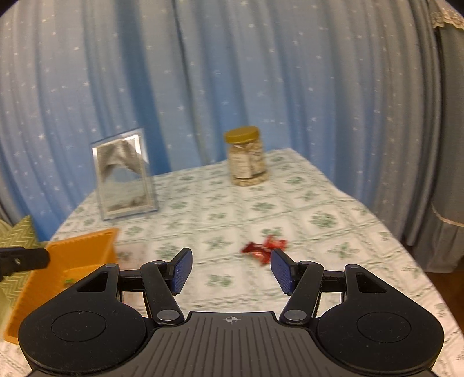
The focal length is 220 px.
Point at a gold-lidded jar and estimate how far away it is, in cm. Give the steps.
Pixel: (245, 153)
Edges: (227, 159), (263, 153)
Size in pixels = sqrt((263 - 227)^2 + (159 - 153)^2) = 36 px
Actual size: about 9.2 cm
Distance from the camera = focal length * actual size / size in pixels = 220 * 9.2 / 36 = 56.2 cm
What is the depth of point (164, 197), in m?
0.601
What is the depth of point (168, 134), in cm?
72.5
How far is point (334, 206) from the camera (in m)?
0.410
